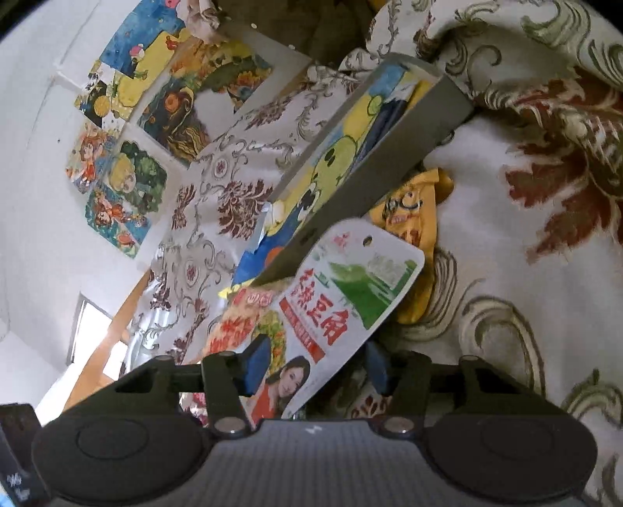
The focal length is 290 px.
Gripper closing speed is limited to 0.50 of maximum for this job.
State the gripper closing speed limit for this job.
0.50 of maximum
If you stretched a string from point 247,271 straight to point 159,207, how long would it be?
I'd say 97.2 cm.
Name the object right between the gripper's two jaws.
a white and red food packet with Chinese writing
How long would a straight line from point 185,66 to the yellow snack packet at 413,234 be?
Straight line: 119.0 cm.
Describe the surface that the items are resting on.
The items are on pale, shiny fabric with a pattern of leaves and scrolls.
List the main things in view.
gripper, snack packets, grey open box, patterned fabric, colourful pictures on the wall
